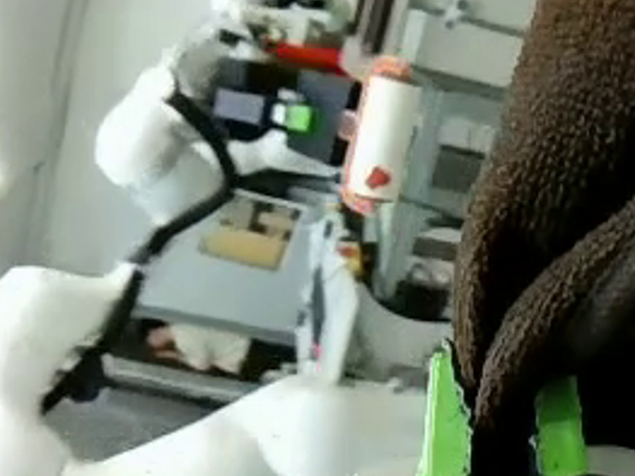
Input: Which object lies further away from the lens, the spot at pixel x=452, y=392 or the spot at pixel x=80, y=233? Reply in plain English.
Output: From the camera's viewpoint, the farther of the spot at pixel x=452, y=392 and the spot at pixel x=80, y=233 is the spot at pixel x=80, y=233.
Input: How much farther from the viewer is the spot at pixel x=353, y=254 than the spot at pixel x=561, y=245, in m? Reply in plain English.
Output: The spot at pixel x=353, y=254 sits deeper in the scene than the spot at pixel x=561, y=245, by 2.47 m.
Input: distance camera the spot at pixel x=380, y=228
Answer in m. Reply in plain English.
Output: The range from the camera to the spot at pixel x=380, y=228 is 2.42 m.
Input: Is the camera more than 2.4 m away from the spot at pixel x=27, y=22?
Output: Yes.
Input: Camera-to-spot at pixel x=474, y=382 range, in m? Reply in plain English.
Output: The spot at pixel x=474, y=382 sits 0.13 m from the camera.
